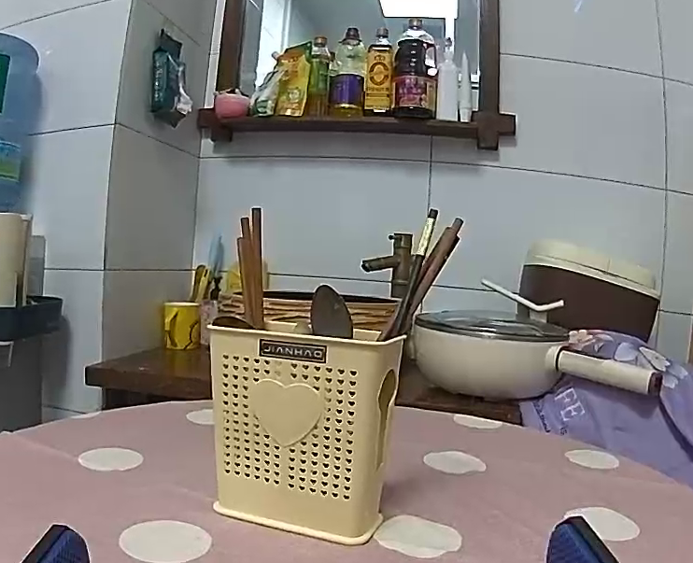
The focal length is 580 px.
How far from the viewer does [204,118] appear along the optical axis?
1399 millimetres

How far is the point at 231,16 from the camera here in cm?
141.6

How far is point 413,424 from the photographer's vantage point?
758 mm

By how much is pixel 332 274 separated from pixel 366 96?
0.437 meters

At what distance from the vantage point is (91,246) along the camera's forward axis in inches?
42.24

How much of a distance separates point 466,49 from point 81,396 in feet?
3.976

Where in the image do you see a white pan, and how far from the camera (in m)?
(494,350), 0.890 m

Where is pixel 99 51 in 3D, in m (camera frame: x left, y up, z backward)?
(0.509, 0.503, -1.070)

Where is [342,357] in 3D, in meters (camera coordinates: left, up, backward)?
(0.003, -0.052, -0.392)

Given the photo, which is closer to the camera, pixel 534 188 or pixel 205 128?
pixel 534 188

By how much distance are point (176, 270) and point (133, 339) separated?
0.248 meters

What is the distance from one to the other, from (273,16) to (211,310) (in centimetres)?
81.9

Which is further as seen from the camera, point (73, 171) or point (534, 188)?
point (534, 188)

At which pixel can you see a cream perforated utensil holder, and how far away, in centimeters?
(304,429), 40.4 centimeters

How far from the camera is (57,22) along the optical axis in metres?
1.089

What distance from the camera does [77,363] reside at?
42.54 inches

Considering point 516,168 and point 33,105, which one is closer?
point 33,105

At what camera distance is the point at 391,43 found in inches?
51.96

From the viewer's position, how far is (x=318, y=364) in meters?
0.398
